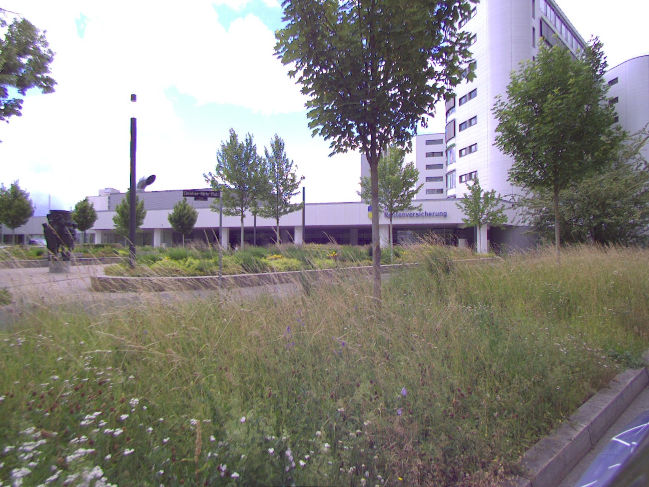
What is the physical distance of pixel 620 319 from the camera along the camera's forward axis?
21.0ft

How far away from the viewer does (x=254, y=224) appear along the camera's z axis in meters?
47.0

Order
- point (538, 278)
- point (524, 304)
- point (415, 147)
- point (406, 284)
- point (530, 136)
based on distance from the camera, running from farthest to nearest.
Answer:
1. point (530, 136)
2. point (406, 284)
3. point (538, 278)
4. point (524, 304)
5. point (415, 147)

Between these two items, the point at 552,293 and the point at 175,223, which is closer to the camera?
the point at 552,293

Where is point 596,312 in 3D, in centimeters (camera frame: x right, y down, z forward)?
(384, 94, 596)

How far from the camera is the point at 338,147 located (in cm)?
619

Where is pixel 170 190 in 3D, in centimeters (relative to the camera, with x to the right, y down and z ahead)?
(-2369, -780, 6053)

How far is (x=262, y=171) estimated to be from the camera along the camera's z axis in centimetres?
2012

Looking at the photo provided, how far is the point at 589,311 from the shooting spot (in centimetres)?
655

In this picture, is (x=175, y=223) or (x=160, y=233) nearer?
(x=175, y=223)

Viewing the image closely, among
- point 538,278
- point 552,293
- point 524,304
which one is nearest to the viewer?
point 524,304

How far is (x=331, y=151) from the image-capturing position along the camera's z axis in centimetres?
622

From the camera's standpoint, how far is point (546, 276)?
7.79m

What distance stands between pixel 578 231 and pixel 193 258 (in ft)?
62.7

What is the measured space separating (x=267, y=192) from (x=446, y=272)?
16.3 meters

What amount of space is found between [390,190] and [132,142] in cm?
1287

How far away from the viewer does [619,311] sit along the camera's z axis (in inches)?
257

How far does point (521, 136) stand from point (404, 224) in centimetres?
3541

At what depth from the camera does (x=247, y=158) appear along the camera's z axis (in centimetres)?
2050

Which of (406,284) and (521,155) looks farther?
(521,155)

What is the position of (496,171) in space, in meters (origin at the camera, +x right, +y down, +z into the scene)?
(19.48, -7.89, 47.03)

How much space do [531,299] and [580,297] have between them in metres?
0.80

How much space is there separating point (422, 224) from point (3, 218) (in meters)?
40.3
